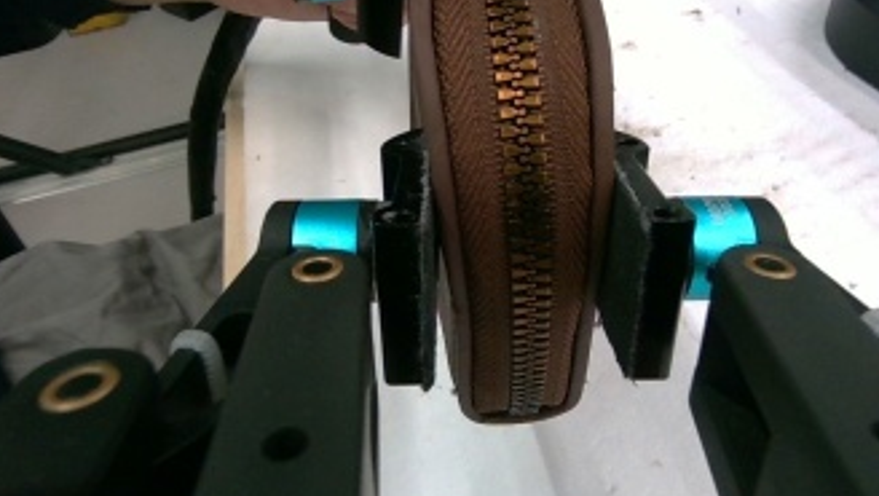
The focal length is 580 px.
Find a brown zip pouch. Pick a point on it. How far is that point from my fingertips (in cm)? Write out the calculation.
Where the fingertips would meet: at (509, 242), depth ≈ 11.2 cm
Brown zip pouch: at (507, 41), depth ≈ 8.6 cm
Ahead = object depth - fingertip depth = 8.6 - 11.2 = -2.6 cm
Right of the fingertips ≈ -0.2 cm
Down from the fingertips ≈ -3.1 cm
Distance = sqrt(ahead^2 + right^2 + down^2) = sqrt((-2.6)^2 + (-0.2)^2 + (-3.1)^2) = 4.1 cm
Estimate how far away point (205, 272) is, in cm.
35.0
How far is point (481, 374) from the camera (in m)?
0.103
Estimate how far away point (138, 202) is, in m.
1.427
